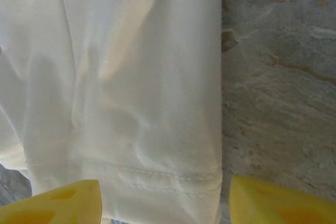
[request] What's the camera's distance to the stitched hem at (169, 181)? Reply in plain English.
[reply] Along the camera's viewing axis, the stitched hem at (169, 181) is 4in out.
